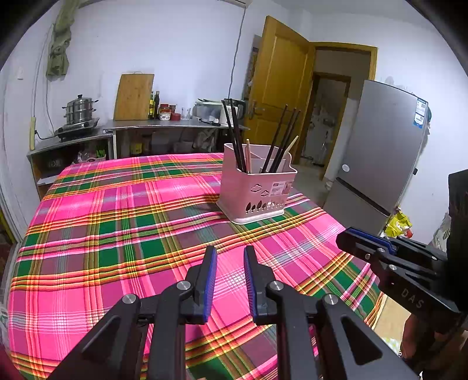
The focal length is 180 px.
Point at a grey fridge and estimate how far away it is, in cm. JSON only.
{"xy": [377, 168], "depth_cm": 83.3}
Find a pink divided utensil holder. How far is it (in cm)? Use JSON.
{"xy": [254, 197], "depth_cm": 35.1}
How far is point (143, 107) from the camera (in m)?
1.26
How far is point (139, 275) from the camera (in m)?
0.22
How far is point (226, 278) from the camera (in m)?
0.25
